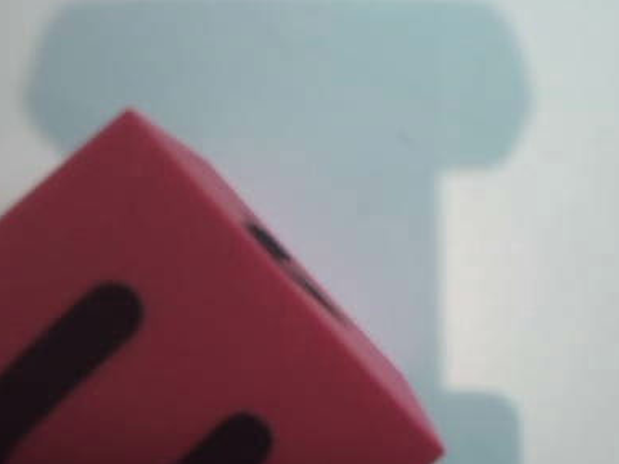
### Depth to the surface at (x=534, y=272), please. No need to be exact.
Roughly 13 cm.

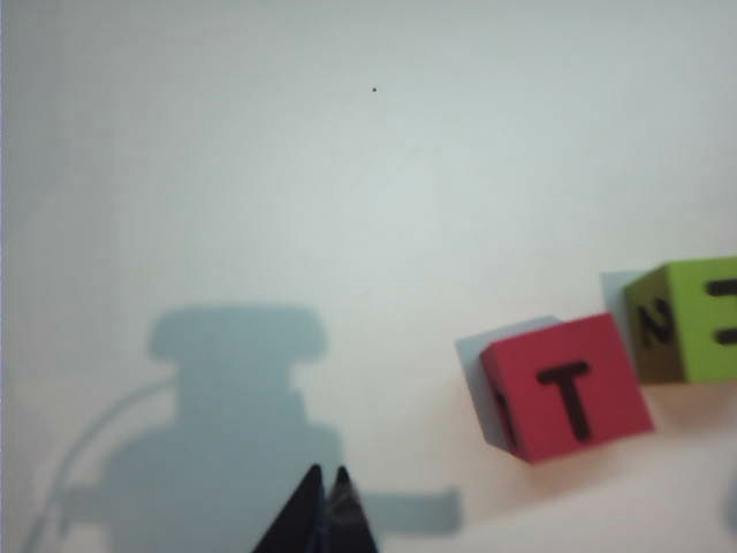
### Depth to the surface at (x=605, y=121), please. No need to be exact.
Roughly 28 cm.

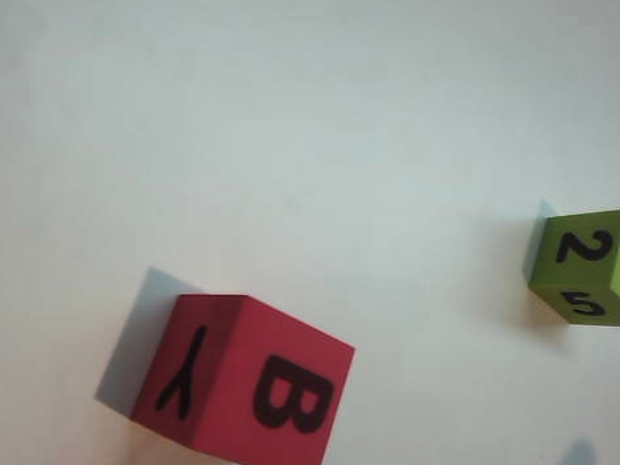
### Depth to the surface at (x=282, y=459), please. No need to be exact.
Roughly 19 cm.

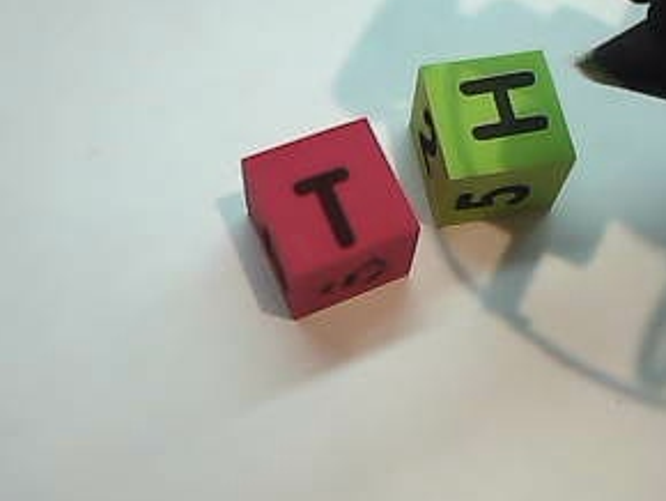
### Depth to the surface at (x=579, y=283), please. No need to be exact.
Roughly 42 cm.

